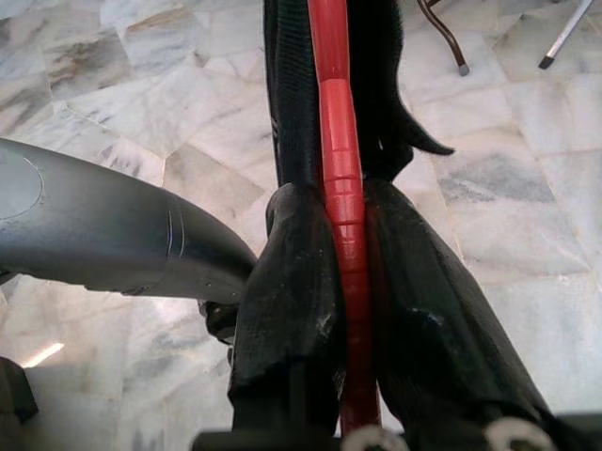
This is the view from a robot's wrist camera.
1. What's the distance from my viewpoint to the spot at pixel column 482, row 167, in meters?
The range from the camera to the spot at pixel column 482, row 167 is 0.938 m.
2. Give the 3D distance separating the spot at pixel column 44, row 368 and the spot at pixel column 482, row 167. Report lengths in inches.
A string stretched from the spot at pixel column 44, row 368 to the spot at pixel column 482, row 167 would measure 44.7 in.
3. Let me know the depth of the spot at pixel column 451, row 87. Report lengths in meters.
The spot at pixel column 451, row 87 is at a depth of 1.091 m.
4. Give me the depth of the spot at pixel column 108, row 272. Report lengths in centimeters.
The spot at pixel column 108, row 272 has a depth from the camera of 27.3 cm.
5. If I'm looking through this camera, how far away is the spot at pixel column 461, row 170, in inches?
In camera coordinates, the spot at pixel column 461, row 170 has a depth of 37.1 in.
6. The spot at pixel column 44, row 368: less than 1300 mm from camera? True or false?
true
